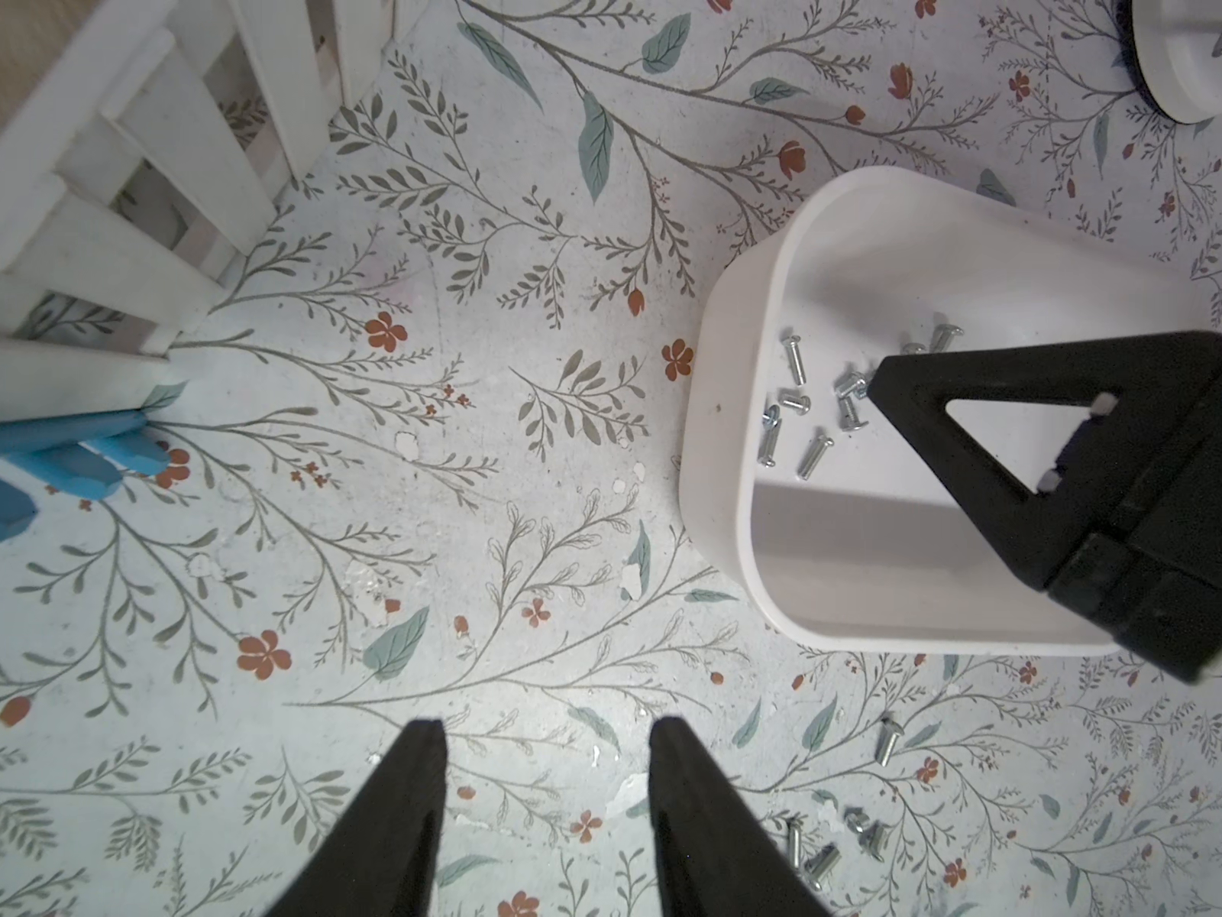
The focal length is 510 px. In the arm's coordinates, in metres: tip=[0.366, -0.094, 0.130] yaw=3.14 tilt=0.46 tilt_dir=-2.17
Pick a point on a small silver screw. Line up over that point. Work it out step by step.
Small silver screw: at (792, 338)
Spot straight below the gripper: (476, 557)
Offset right in the picture ~ 0.149 m
Offset up in the picture ~ 0.088 m
Picture right, in the arm's axes = (cos(yaw), sin(yaw)) = (cos(3.14), sin(3.14)) = (-1.000, 0.002)
Picture up, in the arm's axes = (-sin(yaw), cos(yaw)) = (-0.002, -1.000)
Move = offset right * picture right + offset up * picture up = 0.149 * (-1.000, 0.002) + 0.088 * (-0.002, -1.000) = (-0.149, -0.088) m
Goal = tip + move = (0.366, -0.094) + (-0.149, -0.088) = (0.217, -0.182) m
Distance to move = sqrt((-0.149)**2 + (-0.088)**2) = 0.173 m
Lined up before the move (within 0.02 m)? 0.173 >= 0.02, so no
